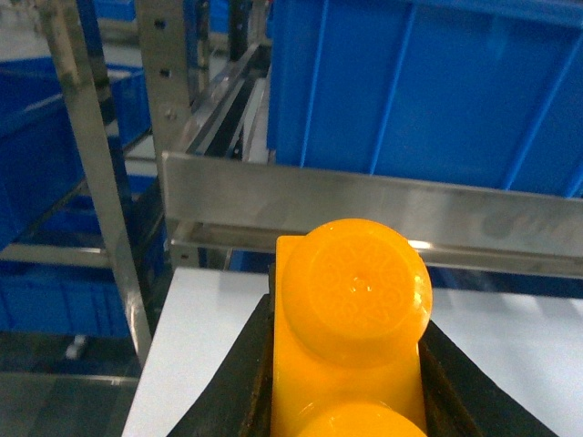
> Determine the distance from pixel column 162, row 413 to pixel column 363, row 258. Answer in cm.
33.5cm
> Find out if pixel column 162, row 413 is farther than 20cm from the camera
yes
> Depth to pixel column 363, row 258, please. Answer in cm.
7.1cm
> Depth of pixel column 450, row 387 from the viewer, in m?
0.065m
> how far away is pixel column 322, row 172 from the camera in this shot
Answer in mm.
332mm
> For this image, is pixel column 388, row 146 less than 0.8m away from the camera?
yes
